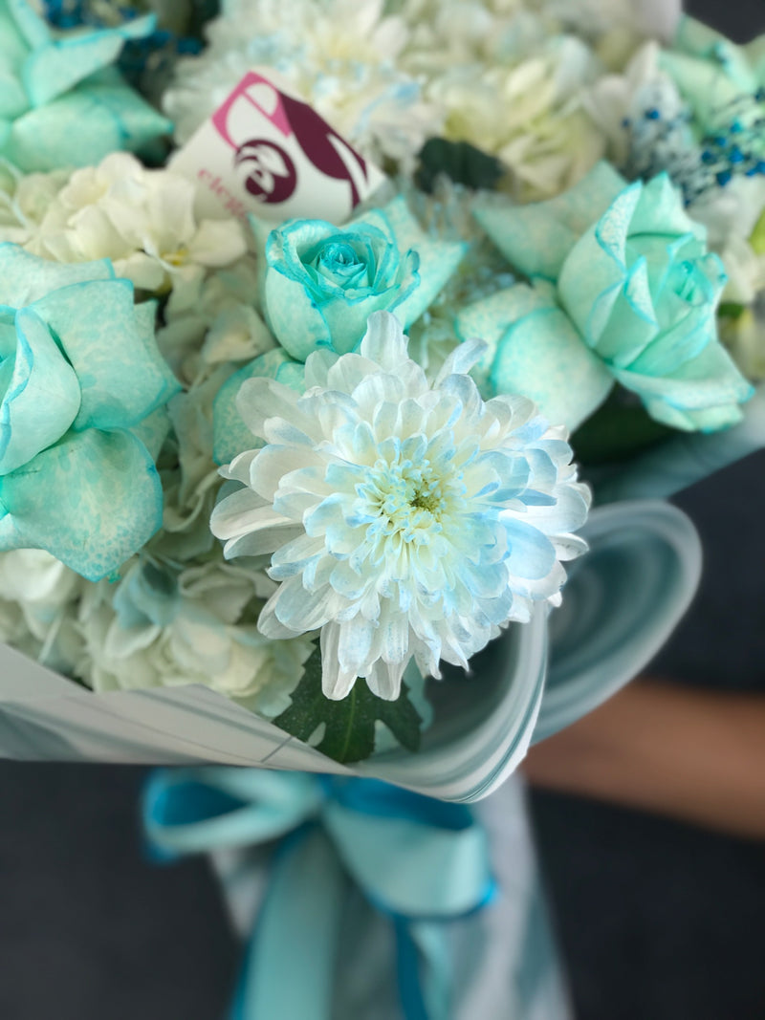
Prompt: What's the minimum gripper opening that fits around the turquoise-tipped rose seen at <608, 306>? Tell me briefly.
Response: About 9.7 cm.

Prompt: For a two-finger grasp, how wide is the white chrysanthemum seen at <398, 508>? Tell me briefly.
Response: About 8.5 cm, judging by the image.

Prompt: What's nearer the camera in this picture, the white chrysanthemum seen at <398, 508> or the white card? Answer in a sentence.
Response: The white chrysanthemum is closer.

